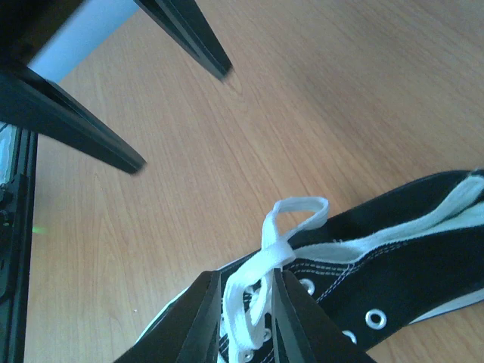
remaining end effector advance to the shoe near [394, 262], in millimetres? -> 39
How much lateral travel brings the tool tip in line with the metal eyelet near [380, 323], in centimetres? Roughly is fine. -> 6 to the right
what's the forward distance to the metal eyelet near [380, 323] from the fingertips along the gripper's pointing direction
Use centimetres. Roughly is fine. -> 2
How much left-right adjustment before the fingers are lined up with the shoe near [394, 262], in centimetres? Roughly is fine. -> 7 to the right
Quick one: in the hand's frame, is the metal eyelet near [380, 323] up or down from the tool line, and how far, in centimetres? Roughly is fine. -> 5 down
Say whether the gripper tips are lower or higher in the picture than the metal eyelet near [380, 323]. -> higher
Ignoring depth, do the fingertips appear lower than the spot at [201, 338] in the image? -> no
